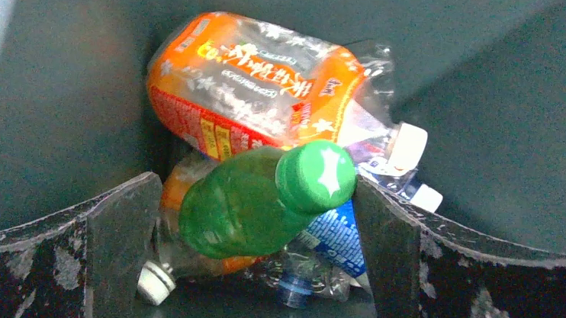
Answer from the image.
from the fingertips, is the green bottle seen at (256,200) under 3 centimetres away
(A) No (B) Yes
B
